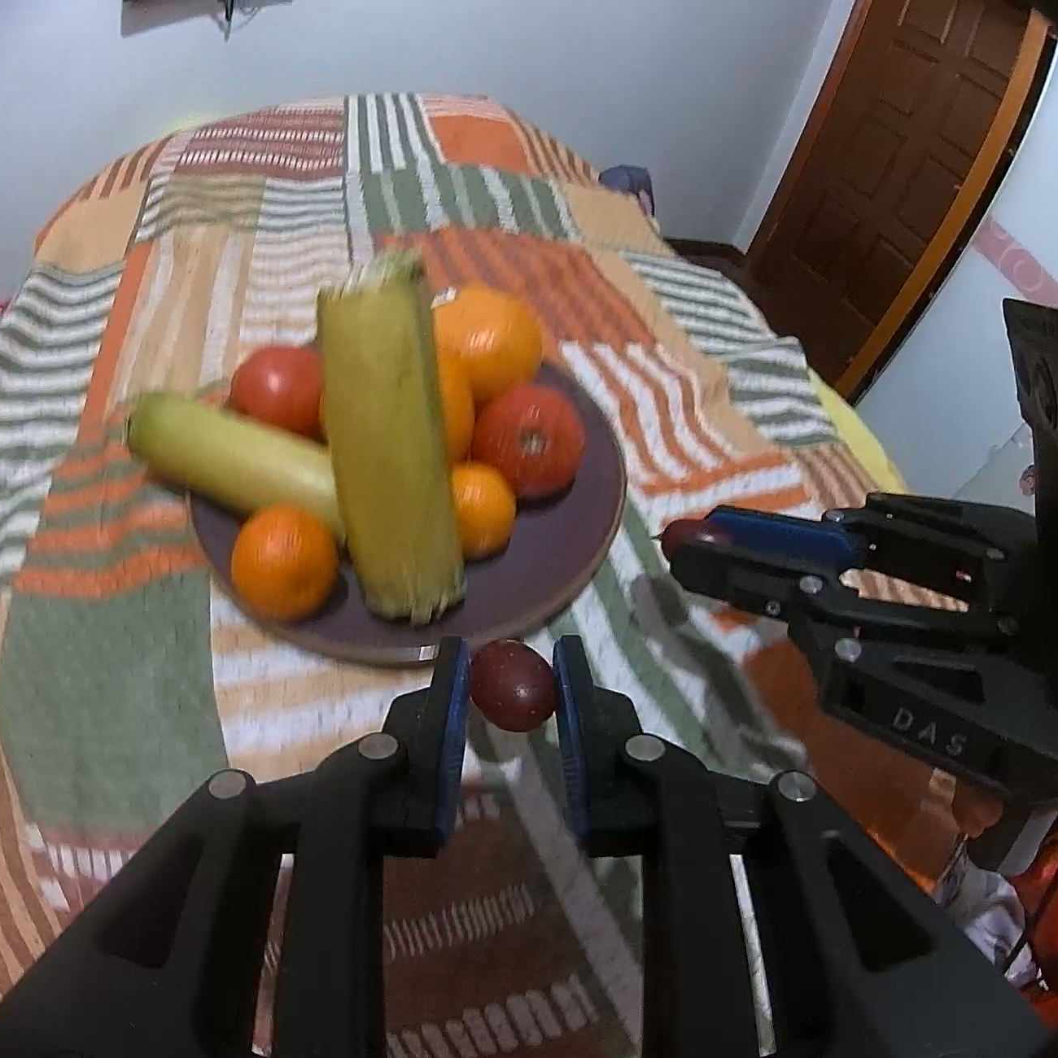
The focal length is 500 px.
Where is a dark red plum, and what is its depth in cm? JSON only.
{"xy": [512, 684], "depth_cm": 10.5}
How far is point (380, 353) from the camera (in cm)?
12.4
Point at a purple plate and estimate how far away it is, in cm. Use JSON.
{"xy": [571, 562], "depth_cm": 18.6}
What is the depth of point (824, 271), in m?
1.521
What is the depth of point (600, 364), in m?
0.277
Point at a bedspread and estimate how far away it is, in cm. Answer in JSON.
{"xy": [107, 668], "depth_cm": 13.8}
